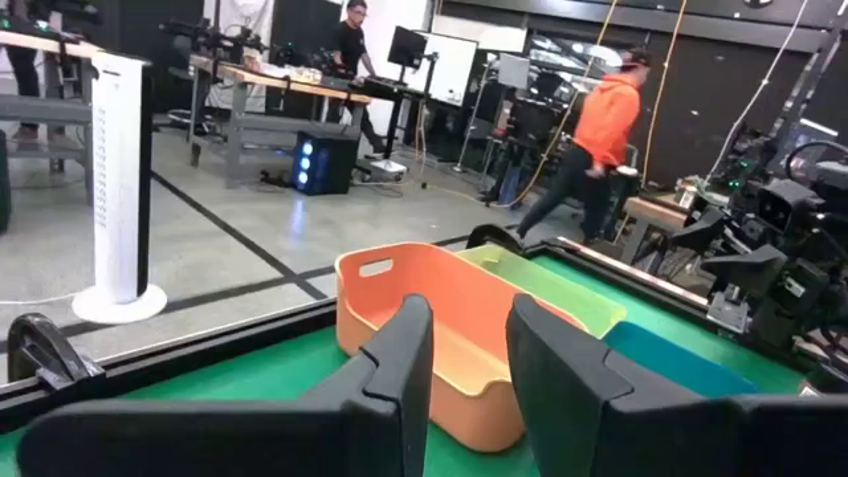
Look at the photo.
[request] What's the horizontal offset of the orange tray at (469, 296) from the tool tip in this view?
[reply] About 3.2 centimetres to the right, I think.
[request] What distance is the orange tray from the camera at?
[reply] Roughly 44.6 centimetres.
